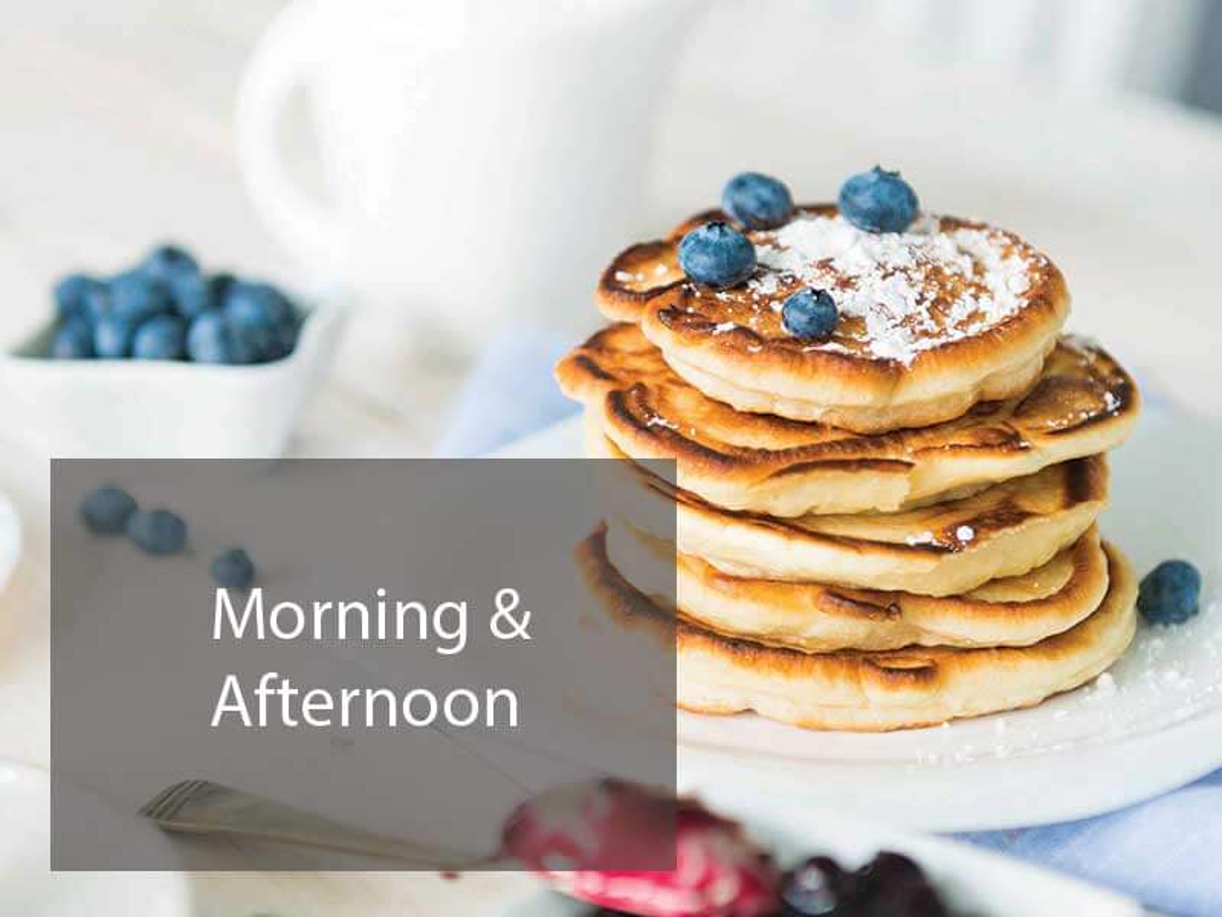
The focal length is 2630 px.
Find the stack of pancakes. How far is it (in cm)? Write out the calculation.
Location: (859, 476)
Edges: (593, 338), (1134, 613)
Span in the image = √((1134 − 593)² + (613 − 338)²) = 607 px
Actual span ≈ 10.7 cm
Distance from the camera = focal length × actual span / span in the image = 2630 × 10.7 / 607 = 46.4 cm
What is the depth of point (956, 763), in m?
0.449
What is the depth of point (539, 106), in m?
0.615
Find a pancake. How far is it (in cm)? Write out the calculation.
Location: (831, 453)
Edges: (565, 393), (1120, 439)
Span in the image = √((1120 − 565)² + (439 − 393)²) = 557 px
Actual span ≈ 9.7 cm
Distance from the camera = focal length × actual span / span in the image = 2630 × 9.7 / 557 = 45.8 cm
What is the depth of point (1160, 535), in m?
0.522
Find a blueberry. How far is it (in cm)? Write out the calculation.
Location: (879, 202)
Edges: (840, 194), (918, 208)
Span in the image = √((918 − 840)² + (208 − 194)²) = 79 px
Actual span ≈ 1.5 cm
Distance from the camera = focal length × actual span / span in the image = 2630 × 1.5 / 79 = 49.9 cm
